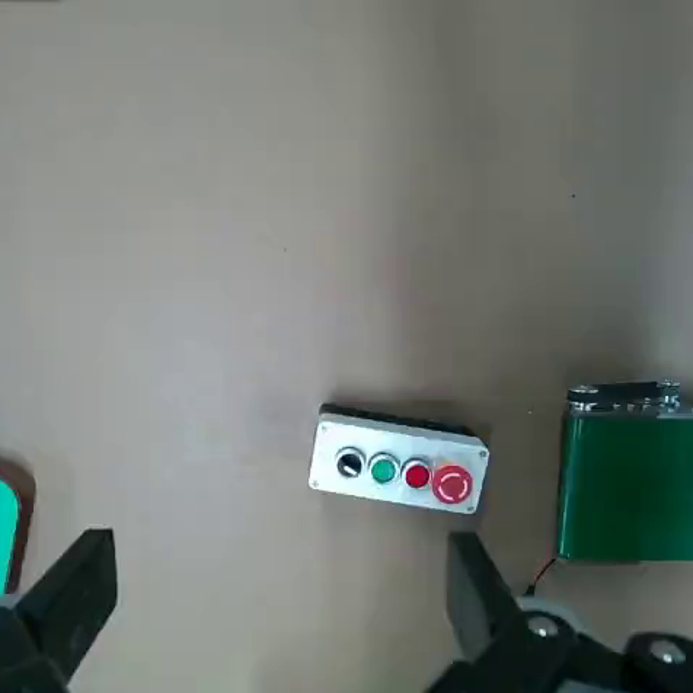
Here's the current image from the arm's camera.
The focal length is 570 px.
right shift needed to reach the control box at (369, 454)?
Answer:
yes
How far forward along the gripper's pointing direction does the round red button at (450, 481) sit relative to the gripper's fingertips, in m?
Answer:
about 0.371 metres
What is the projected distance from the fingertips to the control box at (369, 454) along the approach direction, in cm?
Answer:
about 39.0 centimetres
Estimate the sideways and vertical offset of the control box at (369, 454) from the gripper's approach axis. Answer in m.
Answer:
0.054 metres to the right and 0.095 metres down
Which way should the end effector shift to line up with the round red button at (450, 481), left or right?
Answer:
right
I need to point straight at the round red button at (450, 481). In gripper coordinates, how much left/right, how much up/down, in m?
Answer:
0.130 metres to the right and 0.114 metres down
